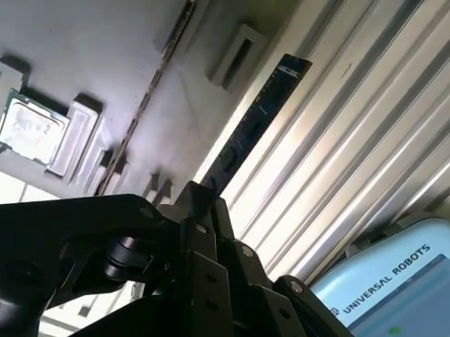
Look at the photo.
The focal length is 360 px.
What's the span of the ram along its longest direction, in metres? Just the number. 0.060
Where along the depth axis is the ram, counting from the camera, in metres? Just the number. 0.140
